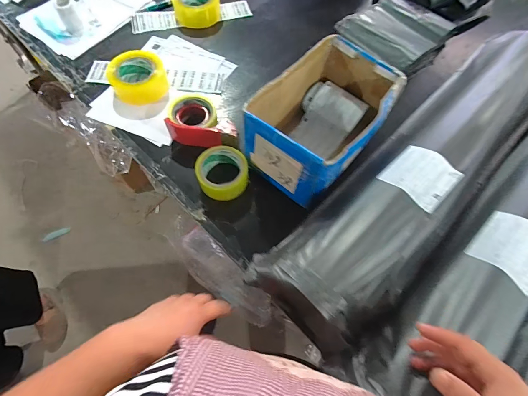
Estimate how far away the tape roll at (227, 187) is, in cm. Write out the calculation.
Opposite edges: (221, 145), (221, 201)
Actual span ≈ 10.9 cm
Span in the image = 201 - 145 = 56 px
Focal length ≈ 290 px
Depth = focal length · actual span / span in the image = 290 · 10.9 / 56 = 56.4 cm
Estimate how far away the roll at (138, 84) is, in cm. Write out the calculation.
Opposite edges: (106, 77), (167, 77)
Actual span ≈ 14.1 cm
Span in the image = 167 - 106 = 61 px
Depth = focal length · actual span / span in the image = 290 · 14.1 / 61 = 67.0 cm
